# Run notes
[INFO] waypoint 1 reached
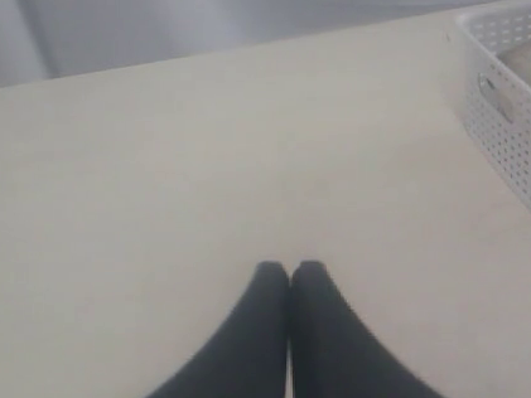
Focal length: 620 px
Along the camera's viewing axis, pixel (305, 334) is 9 cm out.
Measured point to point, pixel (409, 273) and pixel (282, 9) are 49 cm apart.
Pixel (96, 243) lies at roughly 46 cm from the camera.
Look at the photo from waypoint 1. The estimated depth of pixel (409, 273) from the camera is 39 cm.
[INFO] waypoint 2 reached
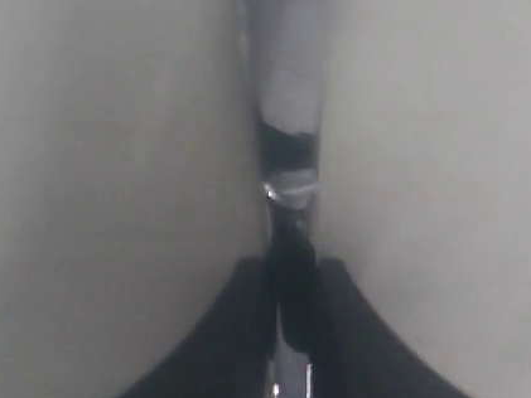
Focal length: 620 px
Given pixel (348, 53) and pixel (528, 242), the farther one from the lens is pixel (528, 242).
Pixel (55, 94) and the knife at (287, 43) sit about 4 cm from each other.
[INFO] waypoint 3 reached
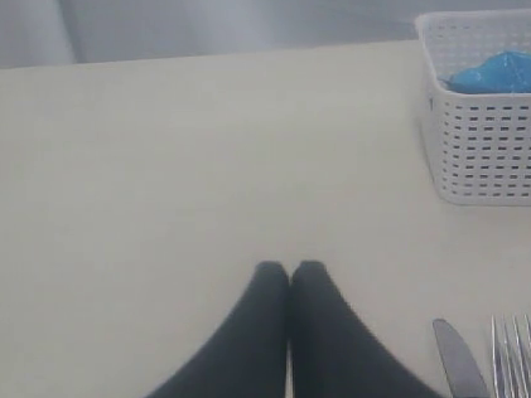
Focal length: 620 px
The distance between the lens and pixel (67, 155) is 53 cm.
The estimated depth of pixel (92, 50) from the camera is 80 cm.
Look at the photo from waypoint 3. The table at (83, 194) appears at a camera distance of 48 cm.
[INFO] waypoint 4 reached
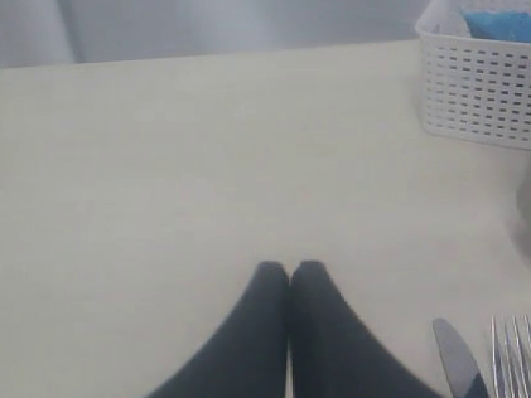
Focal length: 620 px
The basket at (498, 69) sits 44 cm from the camera.
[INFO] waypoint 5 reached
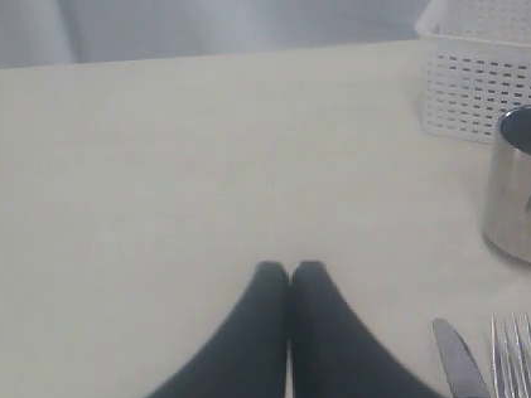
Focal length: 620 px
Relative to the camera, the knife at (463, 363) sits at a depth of 33 cm.
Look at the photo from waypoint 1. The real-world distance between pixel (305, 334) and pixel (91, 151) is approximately 51 cm.
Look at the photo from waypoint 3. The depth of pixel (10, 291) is 41 cm.
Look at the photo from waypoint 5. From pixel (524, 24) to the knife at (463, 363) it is 37 cm.
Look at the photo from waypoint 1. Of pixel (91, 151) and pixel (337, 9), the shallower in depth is pixel (91, 151).
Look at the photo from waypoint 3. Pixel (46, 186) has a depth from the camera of 50 cm.
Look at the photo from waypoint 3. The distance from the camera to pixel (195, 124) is 56 cm.
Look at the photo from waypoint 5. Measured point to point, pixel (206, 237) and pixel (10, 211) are 16 cm apart.
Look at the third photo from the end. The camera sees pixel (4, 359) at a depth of 36 cm.
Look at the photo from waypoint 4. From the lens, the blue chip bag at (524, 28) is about 48 cm away.
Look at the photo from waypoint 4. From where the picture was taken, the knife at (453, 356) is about 33 cm away.
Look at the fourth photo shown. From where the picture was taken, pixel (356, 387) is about 7 cm away.
